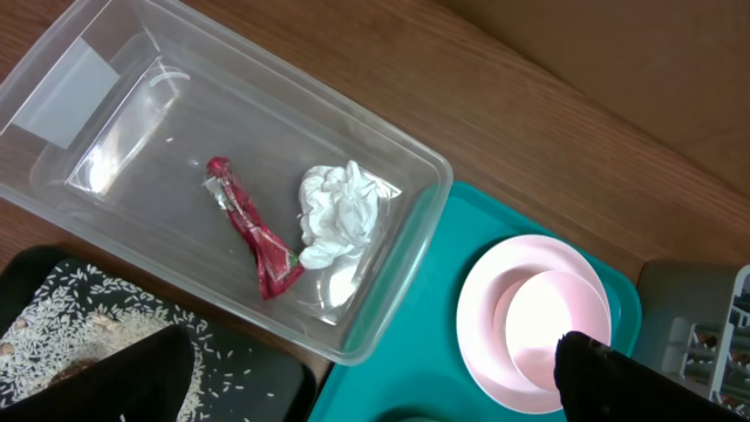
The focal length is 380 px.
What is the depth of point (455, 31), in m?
0.461
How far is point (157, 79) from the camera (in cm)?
37.3
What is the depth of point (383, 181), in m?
0.409
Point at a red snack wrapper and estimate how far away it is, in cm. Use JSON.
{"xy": [279, 269], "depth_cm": 35.6}
